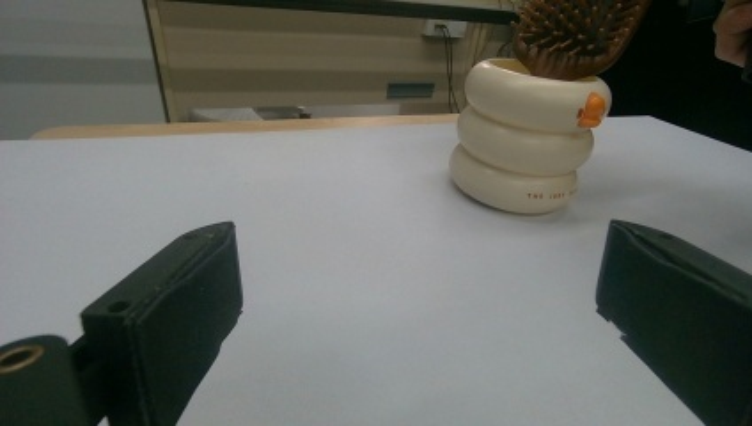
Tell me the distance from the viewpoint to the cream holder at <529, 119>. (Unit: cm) 25.5
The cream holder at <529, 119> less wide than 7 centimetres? No
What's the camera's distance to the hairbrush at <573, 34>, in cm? 26.7
